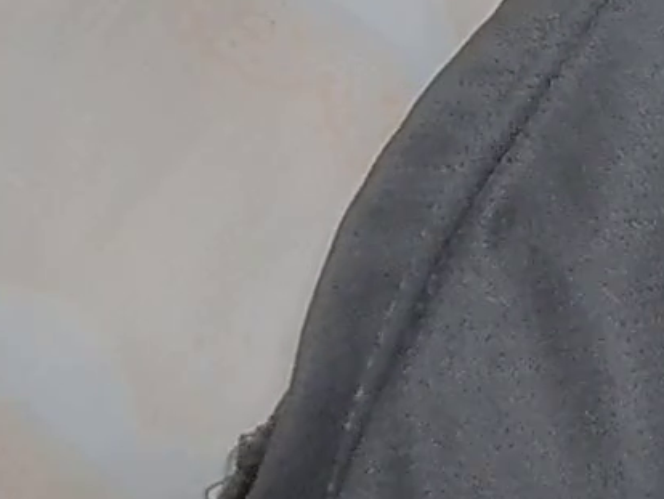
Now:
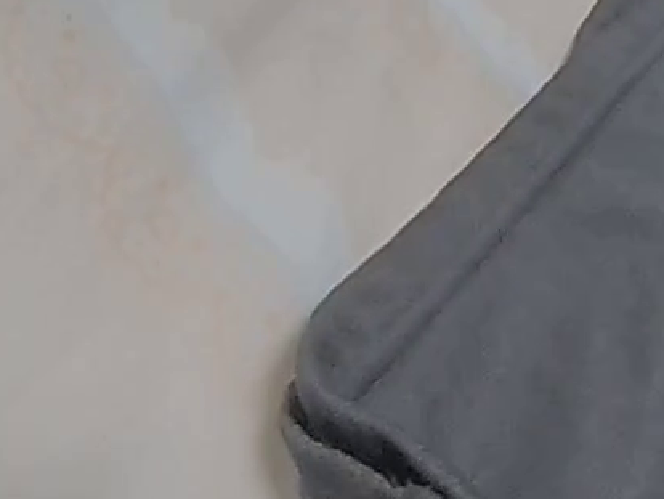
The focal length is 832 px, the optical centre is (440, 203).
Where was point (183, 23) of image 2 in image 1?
out of view
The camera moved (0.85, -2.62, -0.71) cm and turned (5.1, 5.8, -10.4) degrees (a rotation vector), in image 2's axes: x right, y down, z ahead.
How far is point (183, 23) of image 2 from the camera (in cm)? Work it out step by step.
Same point in image 1: out of view, so can't triangulate
Depth by eye ~ 14.6 cm
